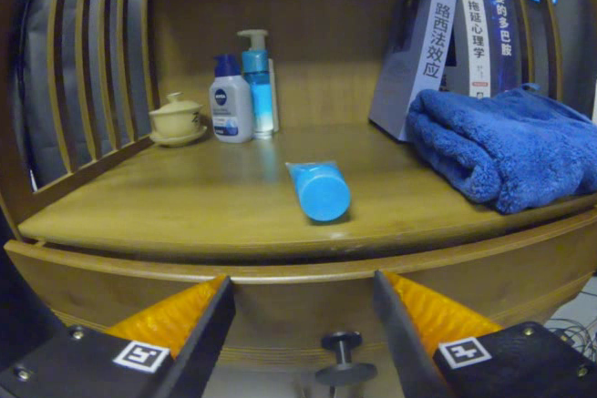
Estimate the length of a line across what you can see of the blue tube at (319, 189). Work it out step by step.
Real size ≈ 2.9 cm
Edge pixels: (297, 197), (345, 182)
Size in the image = √((345 - 297)² + (197 - 182)²) = 50 px
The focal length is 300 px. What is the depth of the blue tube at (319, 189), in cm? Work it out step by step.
Distance from the camera = focal length · real size / size in the image = 300 · 2.9 / 50 = 17.4 cm
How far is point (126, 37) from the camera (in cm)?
33.4
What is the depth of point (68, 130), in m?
0.238
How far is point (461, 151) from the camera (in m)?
0.184
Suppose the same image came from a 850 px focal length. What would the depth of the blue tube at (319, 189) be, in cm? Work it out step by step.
Distance from the camera = focal length · real size / size in the image = 850 · 2.9 / 50 = 49.3 cm
